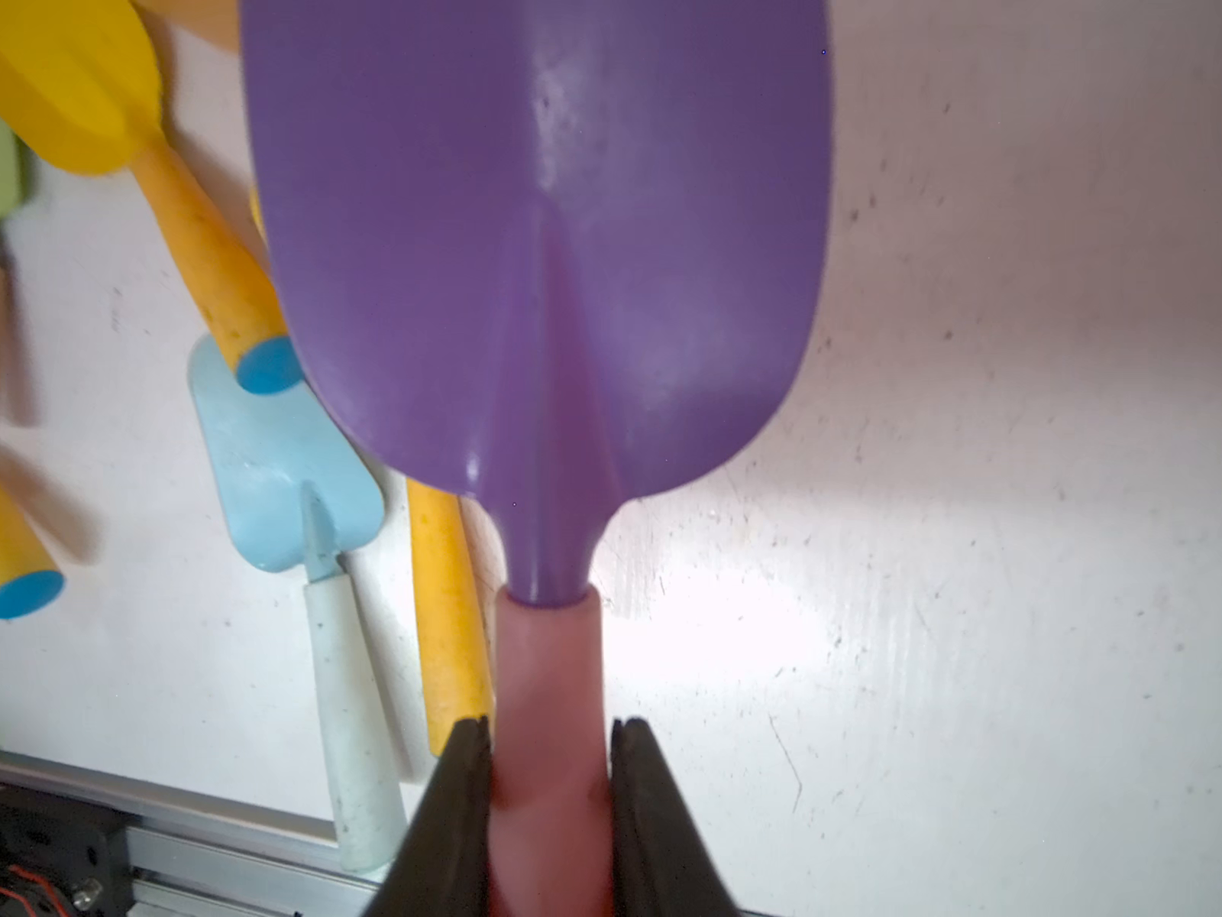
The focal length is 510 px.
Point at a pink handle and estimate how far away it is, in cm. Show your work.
Pixel: (552, 791)
Endpoints: (493, 752), (606, 752)
Span in the image = 606 - 493 = 113 px
Physical span ≈ 1.9 cm
Depth = focal length × physical span / span in the image = 510 × 1.9 / 113 = 8.6 cm
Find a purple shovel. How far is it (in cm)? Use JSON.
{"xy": [547, 176], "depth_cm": 7.0}
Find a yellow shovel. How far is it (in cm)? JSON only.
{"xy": [59, 65], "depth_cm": 19.8}
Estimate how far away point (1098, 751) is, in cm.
16.8
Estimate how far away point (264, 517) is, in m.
0.205
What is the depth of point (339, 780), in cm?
19.3
